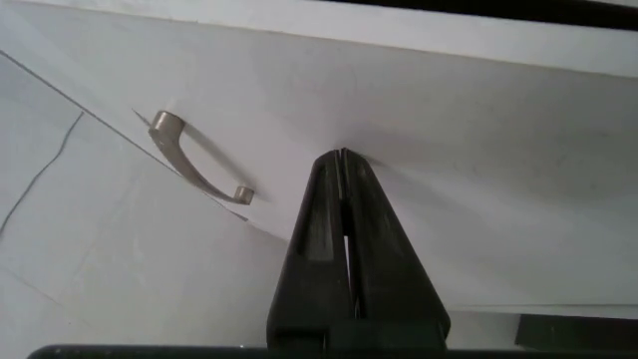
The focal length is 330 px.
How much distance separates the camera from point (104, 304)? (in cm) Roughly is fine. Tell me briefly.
Point (104, 304) lies at roughly 92cm from the camera.
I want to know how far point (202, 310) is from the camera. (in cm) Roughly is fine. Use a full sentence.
Seen from the camera, point (202, 310) lies at a depth of 86cm.
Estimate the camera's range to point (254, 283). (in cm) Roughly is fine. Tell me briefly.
In this image, the depth of point (254, 283) is roughly 87cm.
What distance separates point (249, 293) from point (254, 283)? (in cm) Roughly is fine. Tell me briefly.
Measured point to point, point (249, 293) and point (254, 283) are 3cm apart.
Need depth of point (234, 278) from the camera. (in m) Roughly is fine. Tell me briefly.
Point (234, 278) is at a depth of 0.89m.
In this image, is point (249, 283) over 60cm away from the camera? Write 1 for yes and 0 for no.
1
